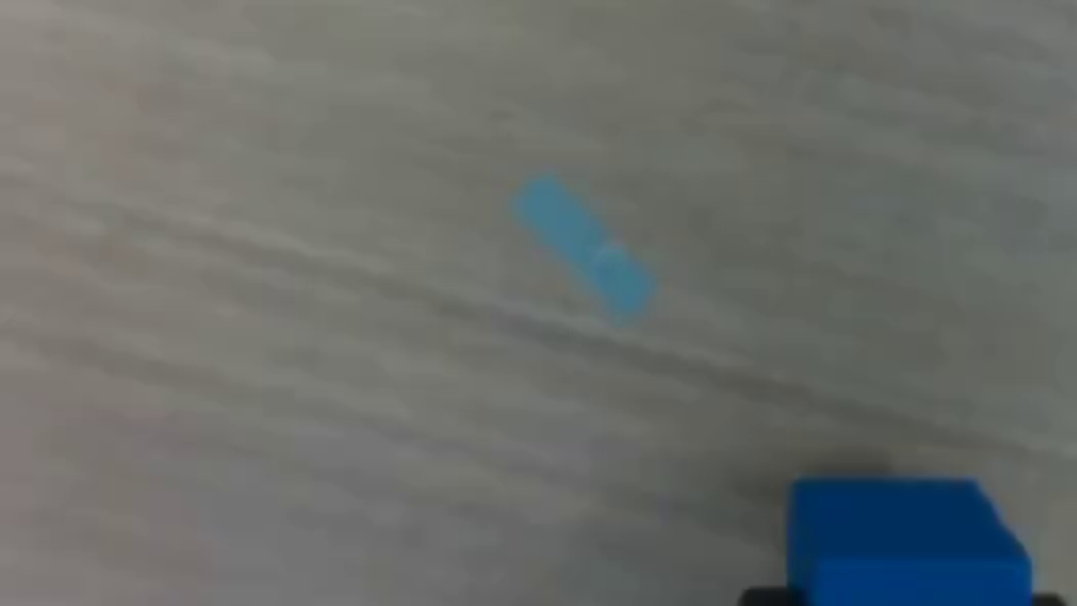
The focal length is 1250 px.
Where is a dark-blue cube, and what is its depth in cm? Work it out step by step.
Pixel: (912, 576)
Endpoints: (805, 599), (1030, 599)
Apparent size = 1030 - 805 = 225 px
True size ≈ 2.6 cm
Distance = focal length * true size / apparent size = 1250 * 2.6 / 225 = 14.4 cm
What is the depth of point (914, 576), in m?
0.147
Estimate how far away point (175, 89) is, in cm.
17.2
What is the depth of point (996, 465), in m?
0.182
